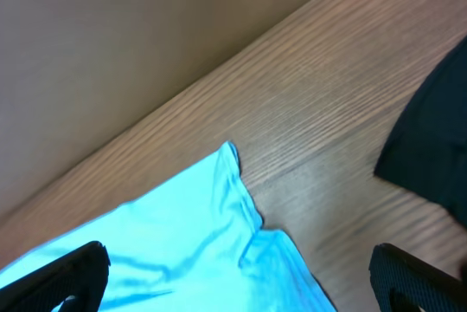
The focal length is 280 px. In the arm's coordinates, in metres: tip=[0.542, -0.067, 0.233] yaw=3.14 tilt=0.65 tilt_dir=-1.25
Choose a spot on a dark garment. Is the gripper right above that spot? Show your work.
Dark garment: at (450, 155)
Where the gripper would land: (288, 222)
Gap right in the image ~ 0.165 m
Gap up in the image ~ 0.068 m
Image right, in the arm's axes = (cos(yaw), sin(yaw)) = (cos(3.14), sin(3.14)) = (-1.000, 0.002)
Image up, in the arm's axes = (-sin(yaw), cos(yaw)) = (-0.002, -1.000)
Move = gap right * image right + gap up * image up = 0.165 * (-1.000, 0.002) + 0.068 * (-0.002, -1.000) = (-0.165, -0.068) m
Goal = tip + move = (0.542, -0.067) + (-0.165, -0.068) = (0.377, -0.135) m
Length of the move = sqrt((-0.165)**2 + (-0.068)**2) = 0.178 m
Lined up (within 0.02 m)? 0.178 >= 0.02, so no
